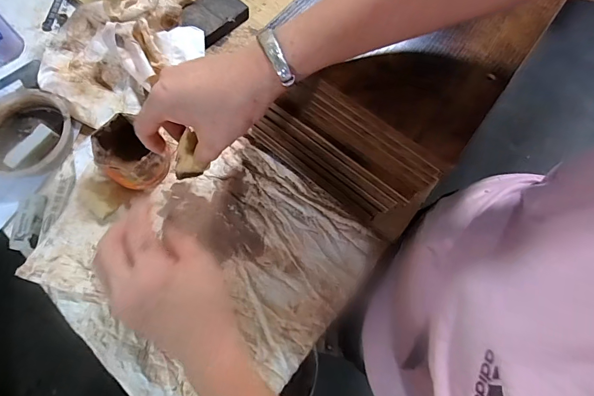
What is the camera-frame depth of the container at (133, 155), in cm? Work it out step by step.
Opposite edges: (95, 130), (161, 183)
Actual size across the line of sight: about 10.9 cm
Size in pixels = sqrt((161 - 95)^2 + (183 - 130)^2) = 85 px
Focal length: about 370 px
Depth = focal length * actual size / size in pixels = 370 * 10.9 / 85 = 47.4 cm
